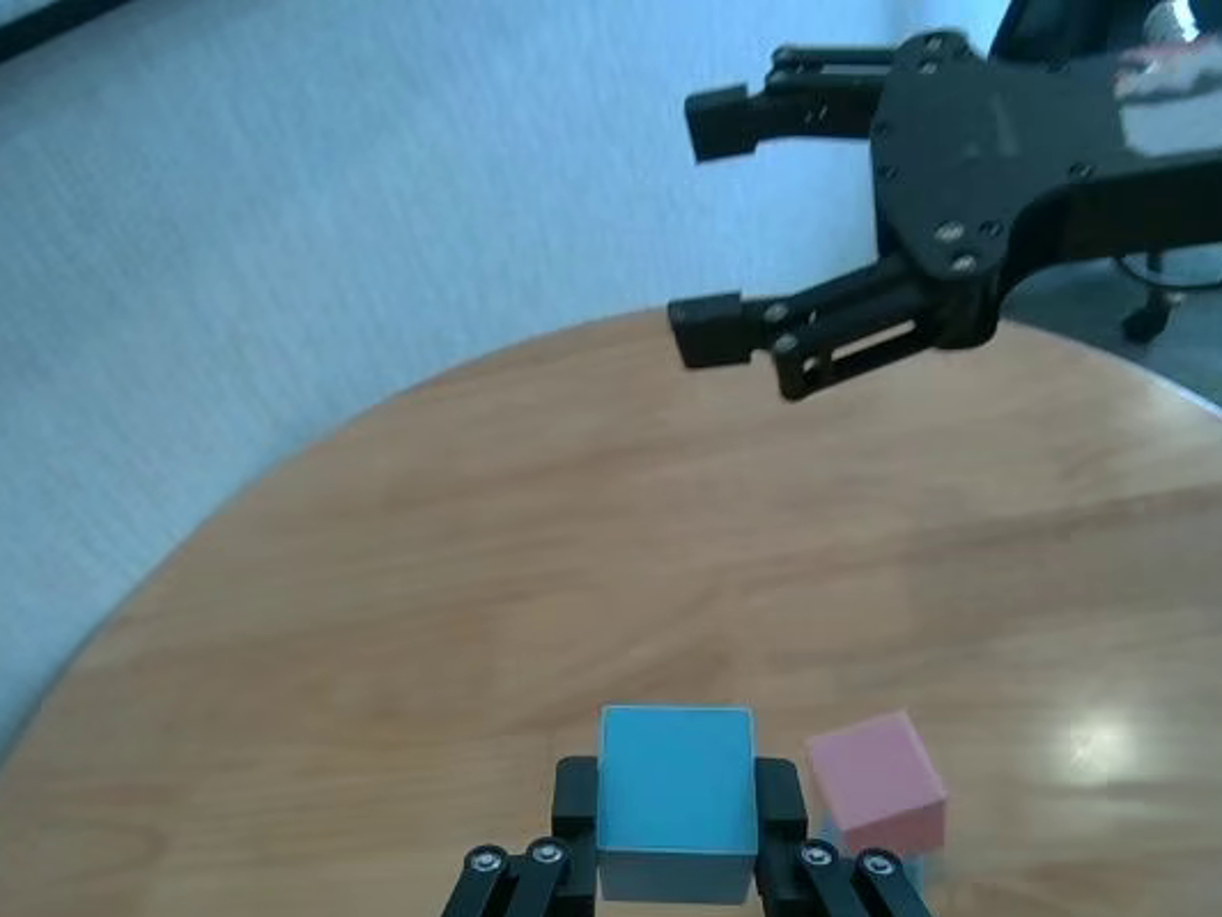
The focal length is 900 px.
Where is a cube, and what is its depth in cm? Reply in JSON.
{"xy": [678, 764], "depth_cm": 17.0}
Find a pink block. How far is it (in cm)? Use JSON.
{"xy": [876, 780], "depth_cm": 24.8}
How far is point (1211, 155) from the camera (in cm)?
19.2
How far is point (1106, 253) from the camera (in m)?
0.215
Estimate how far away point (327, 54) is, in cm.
54.2
